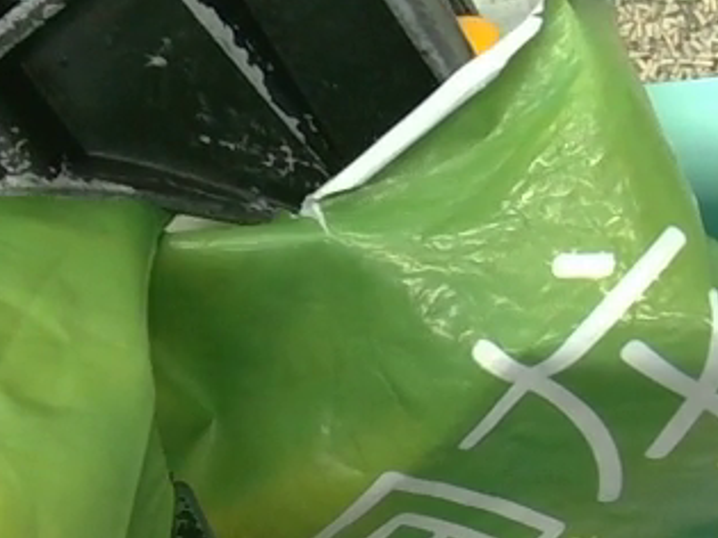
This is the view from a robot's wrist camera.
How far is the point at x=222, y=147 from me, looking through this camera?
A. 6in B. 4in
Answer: A
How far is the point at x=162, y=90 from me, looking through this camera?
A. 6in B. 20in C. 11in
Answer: A
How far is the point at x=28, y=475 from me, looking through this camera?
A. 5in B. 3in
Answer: B
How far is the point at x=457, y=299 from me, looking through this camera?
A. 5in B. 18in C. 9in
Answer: A
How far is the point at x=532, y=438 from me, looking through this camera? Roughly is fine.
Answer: 5in
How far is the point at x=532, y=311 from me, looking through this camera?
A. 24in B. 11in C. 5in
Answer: C
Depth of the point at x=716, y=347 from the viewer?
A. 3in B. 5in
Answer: B
